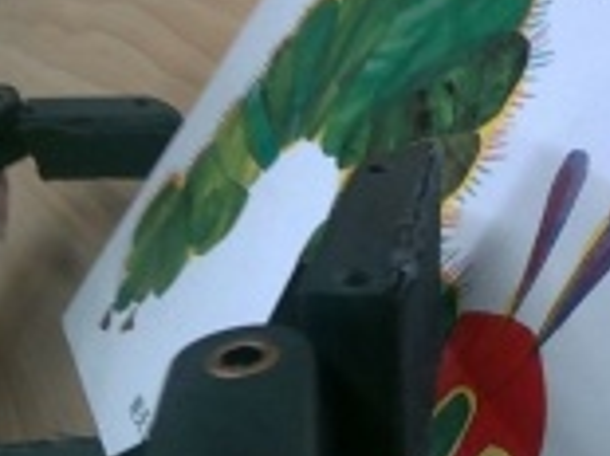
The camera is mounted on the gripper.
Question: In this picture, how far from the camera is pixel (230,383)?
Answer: 6.9 centimetres.

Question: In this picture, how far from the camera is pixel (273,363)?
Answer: 7.1 centimetres.

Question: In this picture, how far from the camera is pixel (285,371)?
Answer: 6.9 centimetres.

